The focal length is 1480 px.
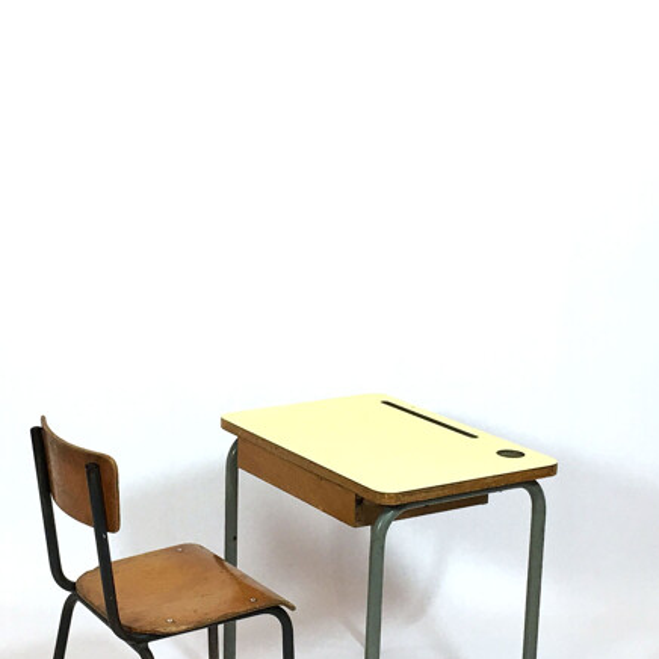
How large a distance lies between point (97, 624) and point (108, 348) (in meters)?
0.68

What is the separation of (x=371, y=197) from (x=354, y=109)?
8.6 inches

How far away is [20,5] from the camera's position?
11.4ft

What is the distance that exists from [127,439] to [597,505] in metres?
1.20

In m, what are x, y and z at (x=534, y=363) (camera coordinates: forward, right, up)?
(3.75, 0.52, -0.09)

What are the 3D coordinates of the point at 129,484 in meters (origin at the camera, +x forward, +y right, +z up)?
(3.74, -0.51, -0.39)

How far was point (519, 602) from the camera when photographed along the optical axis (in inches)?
146

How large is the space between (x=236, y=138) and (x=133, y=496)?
3.08ft

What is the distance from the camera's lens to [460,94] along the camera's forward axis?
3626mm

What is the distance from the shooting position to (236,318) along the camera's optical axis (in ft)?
12.1

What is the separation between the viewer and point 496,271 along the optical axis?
3.71 meters

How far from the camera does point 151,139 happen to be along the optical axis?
3579 millimetres

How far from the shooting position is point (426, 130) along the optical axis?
364 centimetres

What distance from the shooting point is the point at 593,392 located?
376 cm

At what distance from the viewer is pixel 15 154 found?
3551 millimetres

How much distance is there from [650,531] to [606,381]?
1.32 feet

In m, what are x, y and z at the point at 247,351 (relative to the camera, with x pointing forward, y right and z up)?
(3.71, -0.21, -0.05)

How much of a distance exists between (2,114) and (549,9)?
4.40 feet
